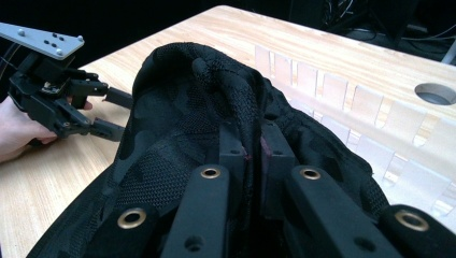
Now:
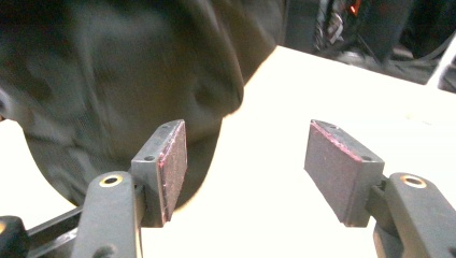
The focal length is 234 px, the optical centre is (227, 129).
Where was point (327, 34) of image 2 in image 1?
[337, 9]
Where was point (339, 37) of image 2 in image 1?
[349, 11]
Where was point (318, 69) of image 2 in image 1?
[327, 46]
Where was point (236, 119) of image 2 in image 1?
hidden
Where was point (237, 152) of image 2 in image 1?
hidden
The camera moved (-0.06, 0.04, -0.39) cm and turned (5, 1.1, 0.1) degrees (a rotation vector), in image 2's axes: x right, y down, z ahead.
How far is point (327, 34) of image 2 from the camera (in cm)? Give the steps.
In image 1: (337, 9)
Lens distortion: small
With the camera's turn undone = (337, 9) rotated by (-5, -1.1, -0.1) degrees = (327, 34)
Disparity in x = 327 - 327 = 0 px, too small to triangulate
Depth ≈ 183.8 cm
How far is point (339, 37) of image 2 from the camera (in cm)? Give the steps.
In image 1: (349, 11)
Lens distortion: small
With the camera's turn undone = (349, 11) rotated by (-5, -1.1, -0.1) degrees = (339, 36)
Disparity in y = 36 - 37 = -1 px, too small to triangulate
Depth ≈ 184.2 cm
